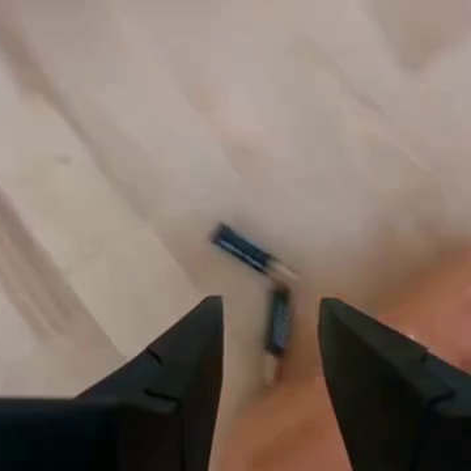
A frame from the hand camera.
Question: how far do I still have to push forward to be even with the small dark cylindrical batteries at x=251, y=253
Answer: 8.6 cm

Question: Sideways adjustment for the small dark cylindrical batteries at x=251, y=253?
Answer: left 0.3 cm

